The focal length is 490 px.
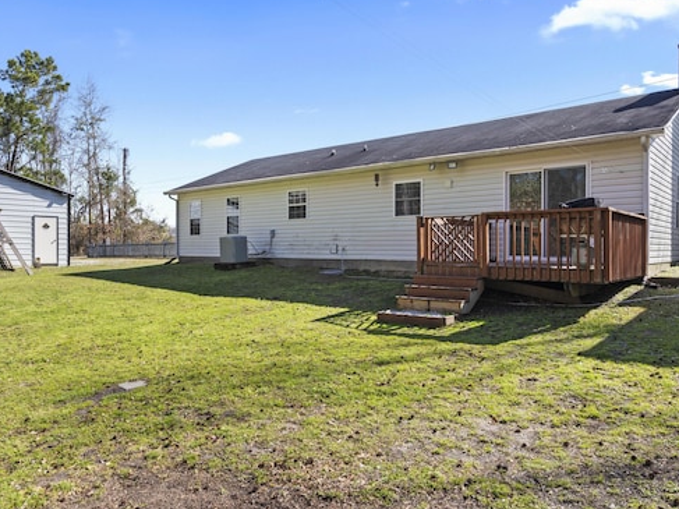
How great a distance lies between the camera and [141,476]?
2.86 metres

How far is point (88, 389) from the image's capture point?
4.38 metres

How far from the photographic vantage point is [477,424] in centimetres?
344

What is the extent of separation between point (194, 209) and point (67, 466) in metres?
15.3

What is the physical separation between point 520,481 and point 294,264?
39.9 ft

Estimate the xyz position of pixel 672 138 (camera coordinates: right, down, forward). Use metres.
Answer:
(7.49, -2.60, 11.04)

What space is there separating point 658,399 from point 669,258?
855 centimetres

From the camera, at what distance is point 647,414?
348 centimetres

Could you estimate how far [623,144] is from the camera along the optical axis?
928 cm

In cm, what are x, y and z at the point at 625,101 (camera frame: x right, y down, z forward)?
(680, -365, 1169)

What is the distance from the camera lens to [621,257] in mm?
7159

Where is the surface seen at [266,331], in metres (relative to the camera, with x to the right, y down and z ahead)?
(-0.99, 1.05, 6.68)

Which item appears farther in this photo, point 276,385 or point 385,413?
point 276,385

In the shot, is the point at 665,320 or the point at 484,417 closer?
the point at 484,417

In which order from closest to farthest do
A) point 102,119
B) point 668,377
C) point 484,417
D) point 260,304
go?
point 484,417 → point 668,377 → point 260,304 → point 102,119

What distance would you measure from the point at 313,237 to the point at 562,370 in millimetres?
10065

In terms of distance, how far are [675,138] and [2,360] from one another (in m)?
13.5

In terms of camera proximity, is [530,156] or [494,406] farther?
[530,156]

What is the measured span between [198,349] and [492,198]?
297 inches

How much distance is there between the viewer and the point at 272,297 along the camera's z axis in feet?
31.6

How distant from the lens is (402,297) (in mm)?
7783

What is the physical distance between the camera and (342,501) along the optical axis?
251 cm

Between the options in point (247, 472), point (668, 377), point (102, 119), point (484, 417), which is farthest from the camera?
point (102, 119)
